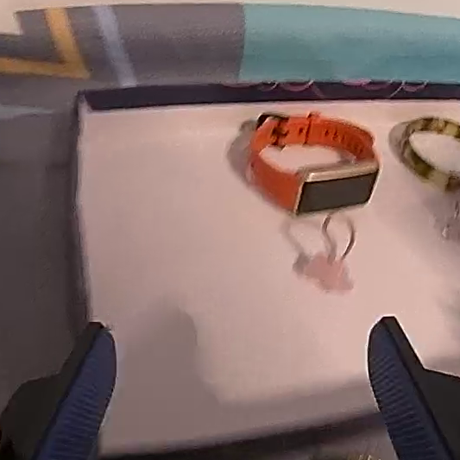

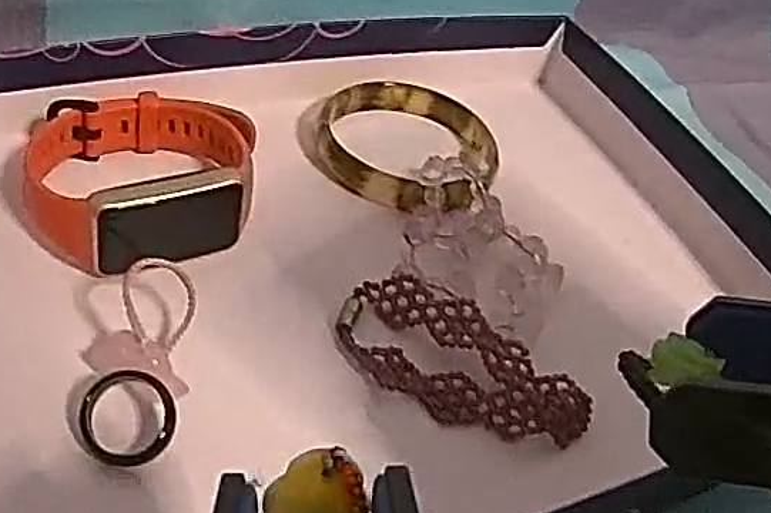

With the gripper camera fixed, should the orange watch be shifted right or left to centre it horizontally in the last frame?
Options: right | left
right
